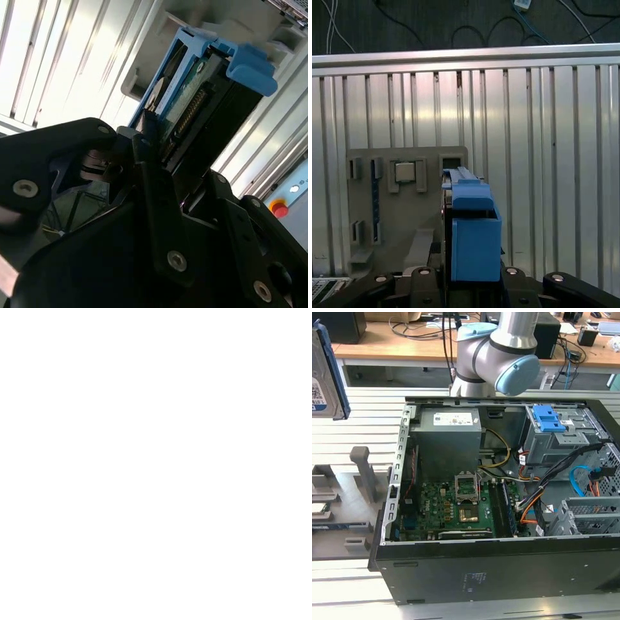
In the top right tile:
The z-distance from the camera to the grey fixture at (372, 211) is 15.8 inches.
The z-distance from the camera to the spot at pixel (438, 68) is 17.3 inches.
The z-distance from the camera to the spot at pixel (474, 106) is 17.5 inches.
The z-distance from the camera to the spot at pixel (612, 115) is 18.1 inches.
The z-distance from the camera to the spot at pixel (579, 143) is 18.1 inches.
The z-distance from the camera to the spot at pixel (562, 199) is 18.1 inches.
